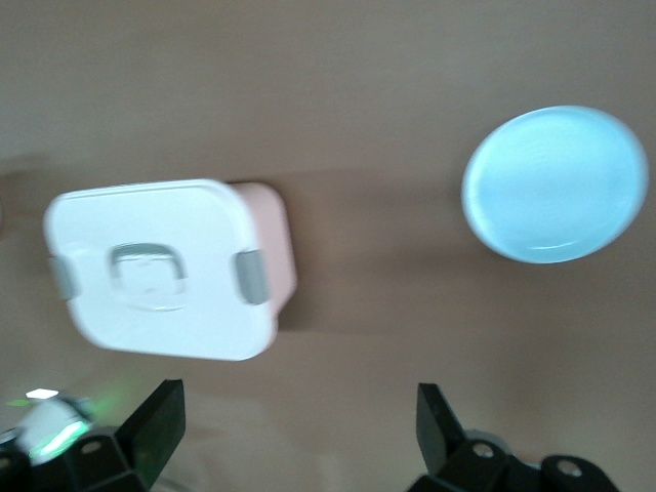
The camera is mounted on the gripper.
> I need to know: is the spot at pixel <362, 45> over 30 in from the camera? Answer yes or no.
no
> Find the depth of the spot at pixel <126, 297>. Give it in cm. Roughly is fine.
54 cm
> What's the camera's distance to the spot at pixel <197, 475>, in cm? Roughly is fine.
88 cm
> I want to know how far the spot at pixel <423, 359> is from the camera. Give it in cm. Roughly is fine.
60 cm
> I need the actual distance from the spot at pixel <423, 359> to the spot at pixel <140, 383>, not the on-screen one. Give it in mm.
612 mm
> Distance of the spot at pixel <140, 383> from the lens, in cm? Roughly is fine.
84 cm
